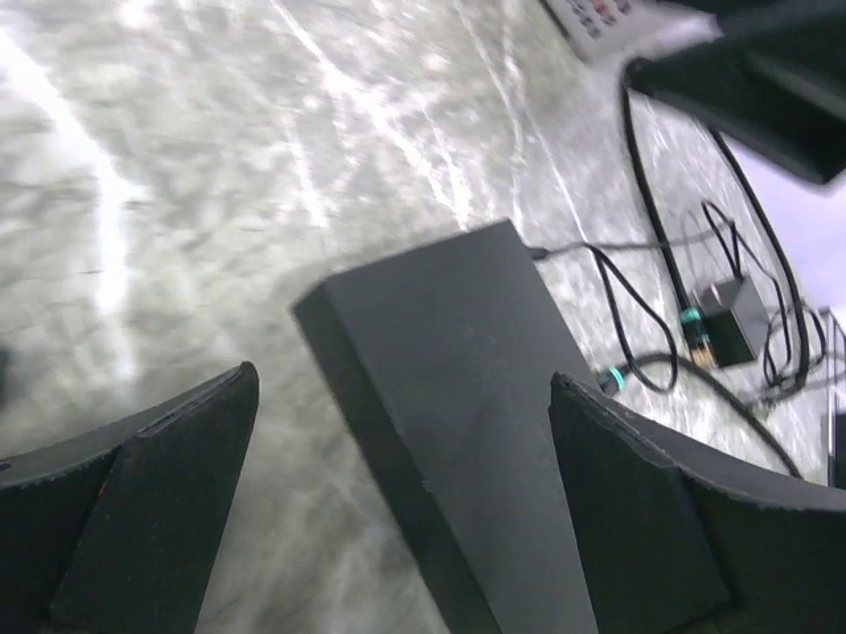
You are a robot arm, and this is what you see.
[request] Measuring each object's horizontal distance from the right edge of the image, which is farther, the plug seen at (611, 382) or the switch seen at (461, 398)?
[A] the plug
[B] the switch
[reply] B
[request] Suppose a coordinate system puts the plug seen at (611, 382) at a lower x than the switch seen at (461, 398). Toward which image side, right or left, does x increase?
[A] right
[B] left
[reply] B
